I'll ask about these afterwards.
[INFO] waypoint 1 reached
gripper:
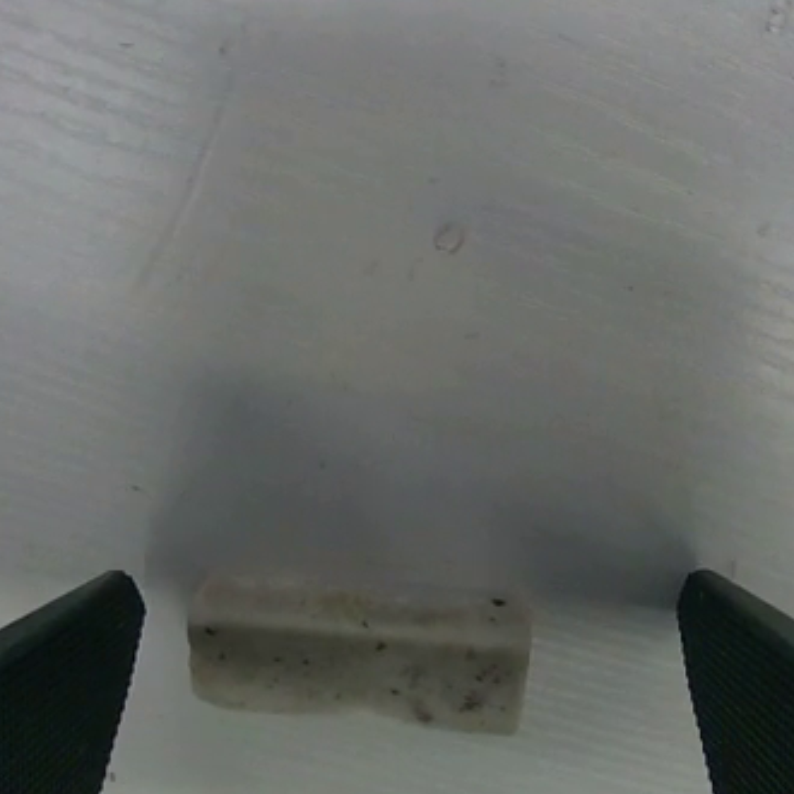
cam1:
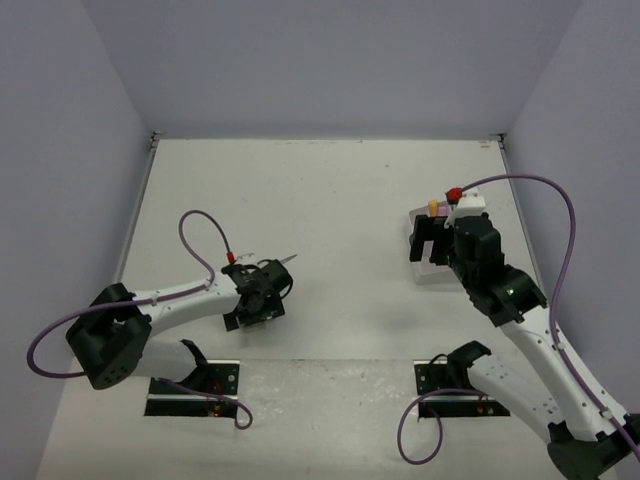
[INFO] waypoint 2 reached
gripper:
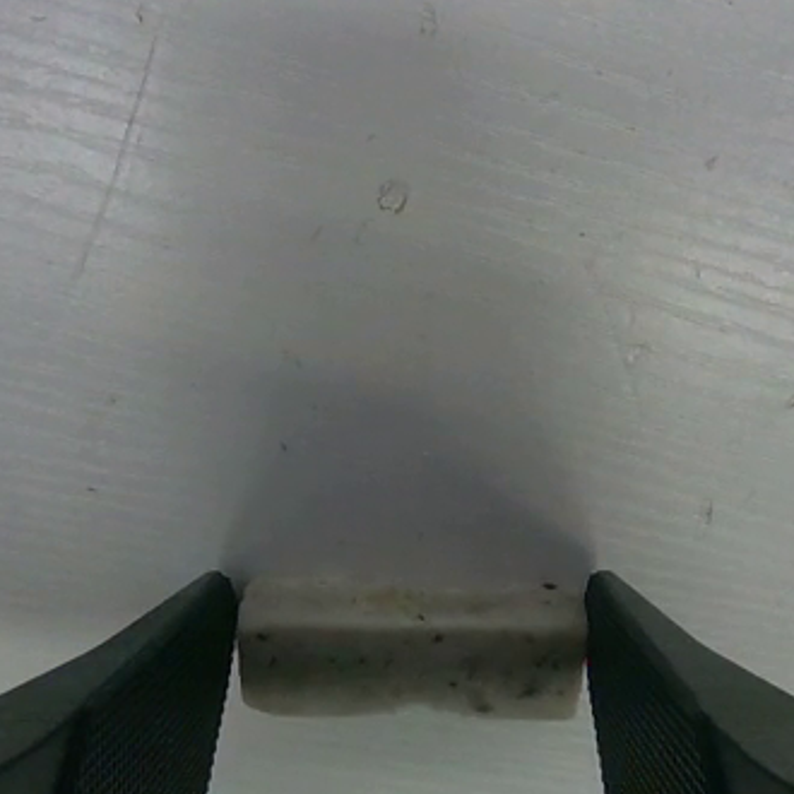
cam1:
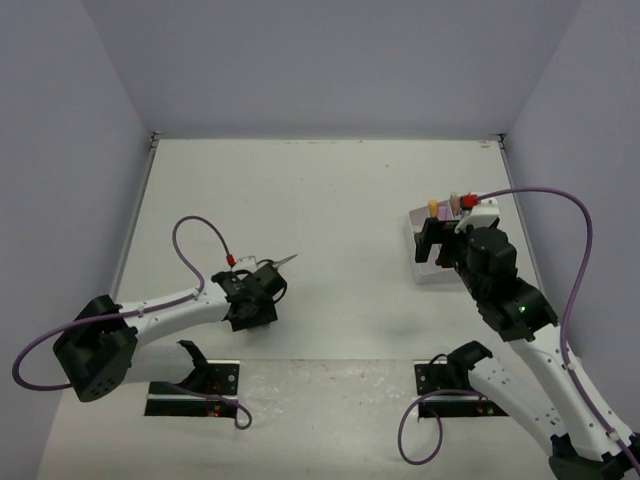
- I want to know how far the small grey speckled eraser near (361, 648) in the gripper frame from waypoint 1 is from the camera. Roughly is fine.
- 15 centimetres
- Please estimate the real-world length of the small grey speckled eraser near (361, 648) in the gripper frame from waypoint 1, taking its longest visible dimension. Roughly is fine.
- 5 centimetres
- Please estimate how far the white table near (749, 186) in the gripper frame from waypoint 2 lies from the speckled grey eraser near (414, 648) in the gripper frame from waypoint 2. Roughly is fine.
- 8 centimetres
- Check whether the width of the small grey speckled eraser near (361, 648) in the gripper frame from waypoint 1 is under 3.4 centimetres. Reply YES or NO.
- YES
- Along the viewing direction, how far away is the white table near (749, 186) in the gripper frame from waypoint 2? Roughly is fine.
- 12 centimetres
